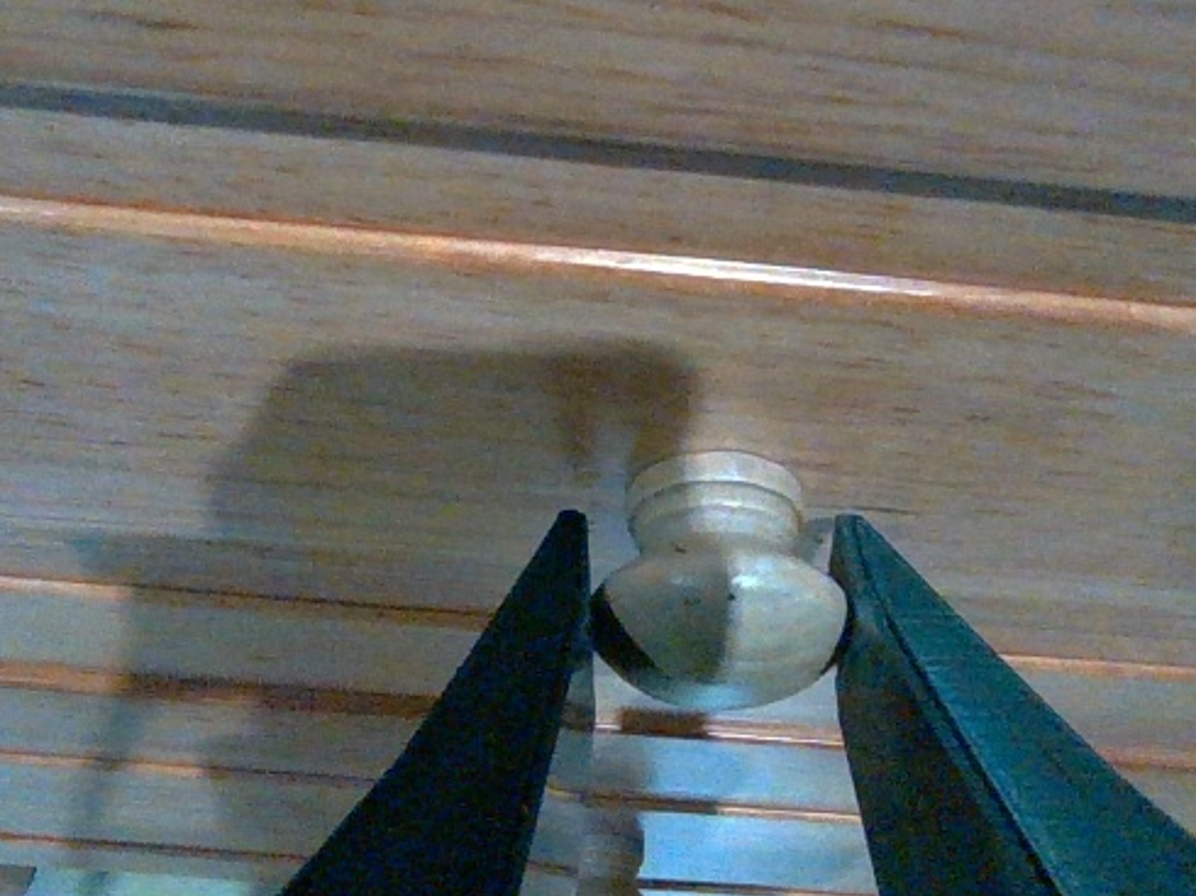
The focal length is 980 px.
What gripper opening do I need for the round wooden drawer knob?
2.0 cm
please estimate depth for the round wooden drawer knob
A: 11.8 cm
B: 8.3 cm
B
